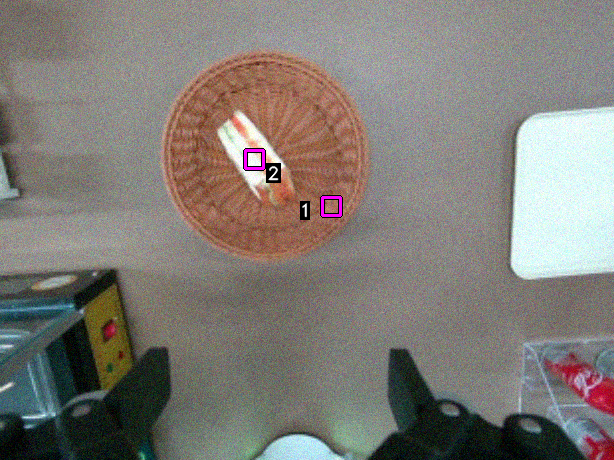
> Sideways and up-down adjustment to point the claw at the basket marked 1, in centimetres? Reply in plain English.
To face the basket marked 1 head-on, the hand should translate 4.8 centimetres to the right and 2.7 centimetres up.
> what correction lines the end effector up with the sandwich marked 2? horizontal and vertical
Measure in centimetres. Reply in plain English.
The gripper is lined up with the sandwich marked 2 once it moves 5.6 centimetres to the left and 9.5 centimetres up.
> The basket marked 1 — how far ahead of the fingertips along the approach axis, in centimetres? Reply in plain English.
Ignoring sideways offset, the basket marked 1 is ahead of the fingertips along the approach axis by 41.8 centimetres.
